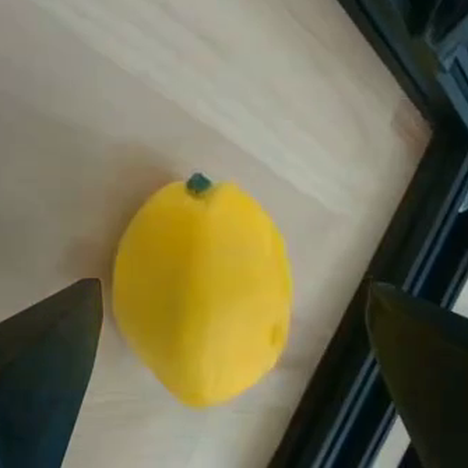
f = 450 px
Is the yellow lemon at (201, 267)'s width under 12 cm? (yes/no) Yes
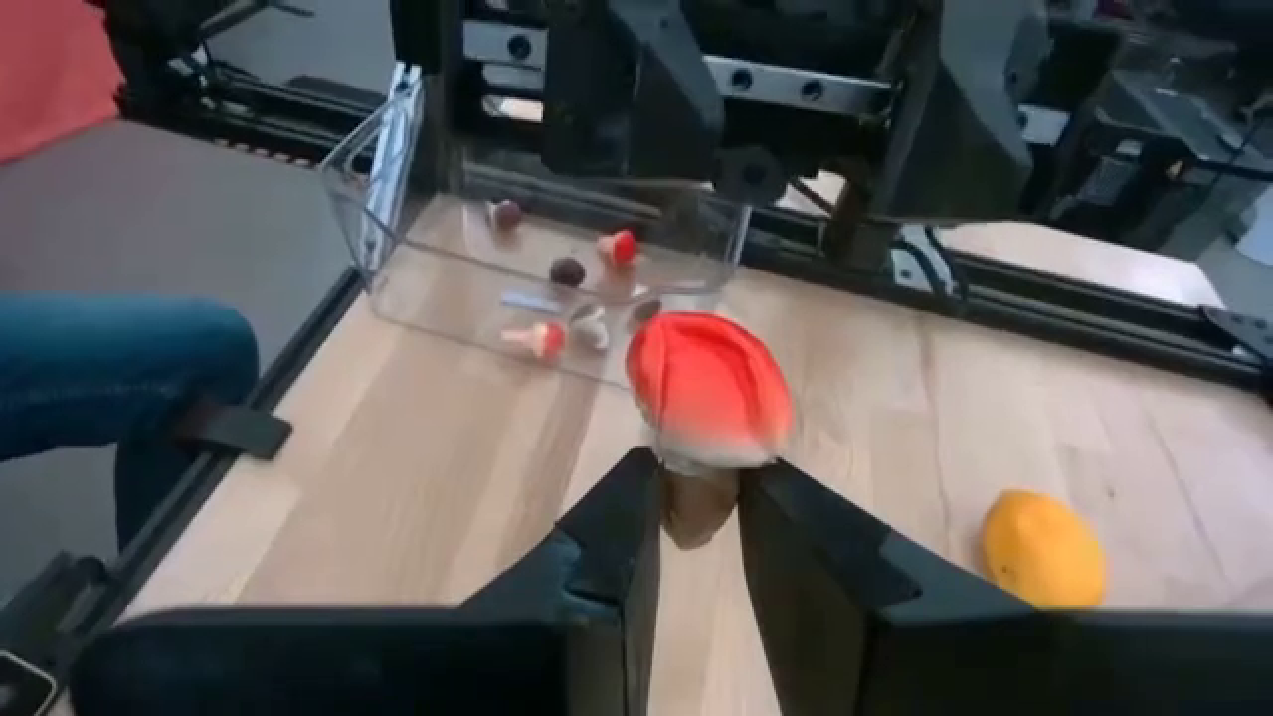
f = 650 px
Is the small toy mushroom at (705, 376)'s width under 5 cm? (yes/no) Yes
